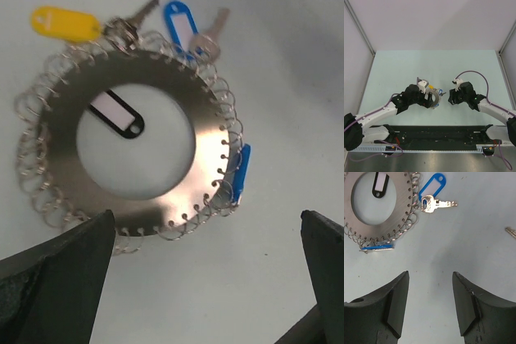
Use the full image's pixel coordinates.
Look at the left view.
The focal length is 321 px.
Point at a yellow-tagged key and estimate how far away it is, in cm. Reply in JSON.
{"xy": [66, 23], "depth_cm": 23.2}
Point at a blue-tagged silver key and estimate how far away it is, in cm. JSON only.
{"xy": [191, 31], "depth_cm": 25.8}
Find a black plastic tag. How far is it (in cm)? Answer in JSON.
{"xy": [117, 112], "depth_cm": 23.9}
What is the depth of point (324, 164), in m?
0.283
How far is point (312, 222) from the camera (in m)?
0.136
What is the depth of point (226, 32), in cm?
26.5
